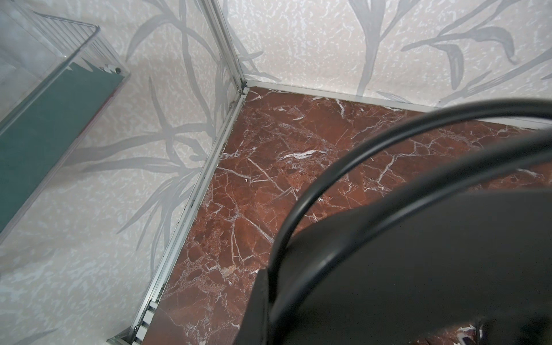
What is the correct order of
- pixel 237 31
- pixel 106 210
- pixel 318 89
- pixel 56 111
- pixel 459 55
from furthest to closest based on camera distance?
pixel 318 89, pixel 237 31, pixel 459 55, pixel 106 210, pixel 56 111

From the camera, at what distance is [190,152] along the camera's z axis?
1.794ft

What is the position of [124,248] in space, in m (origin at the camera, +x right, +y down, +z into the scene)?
(-0.328, 0.157, 0.421)

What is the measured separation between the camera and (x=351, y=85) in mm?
560

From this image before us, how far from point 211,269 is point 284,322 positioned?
17.61 inches

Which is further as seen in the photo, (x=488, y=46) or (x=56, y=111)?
(x=488, y=46)

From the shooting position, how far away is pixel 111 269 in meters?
0.40

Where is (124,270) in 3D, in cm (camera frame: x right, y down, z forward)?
(-33.8, 20.6, 43.2)

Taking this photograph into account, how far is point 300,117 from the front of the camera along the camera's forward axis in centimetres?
56.1

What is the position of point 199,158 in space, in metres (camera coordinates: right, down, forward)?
(-0.228, -0.038, 0.588)

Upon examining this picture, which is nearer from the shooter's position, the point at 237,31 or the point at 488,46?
the point at 488,46

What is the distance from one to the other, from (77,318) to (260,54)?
695 millimetres

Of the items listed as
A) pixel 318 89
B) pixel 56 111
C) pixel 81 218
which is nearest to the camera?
pixel 56 111

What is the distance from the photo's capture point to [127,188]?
39.8cm

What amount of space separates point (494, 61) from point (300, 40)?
0.41m

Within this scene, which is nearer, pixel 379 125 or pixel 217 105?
pixel 379 125

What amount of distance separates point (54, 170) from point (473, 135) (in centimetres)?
75.8

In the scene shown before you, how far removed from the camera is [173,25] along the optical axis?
0.41 metres

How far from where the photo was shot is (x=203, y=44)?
50.1cm

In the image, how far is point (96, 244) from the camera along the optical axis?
1.197 feet

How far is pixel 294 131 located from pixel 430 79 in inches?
13.72

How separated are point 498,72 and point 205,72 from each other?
26.88 inches

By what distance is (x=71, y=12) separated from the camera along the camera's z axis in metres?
0.27
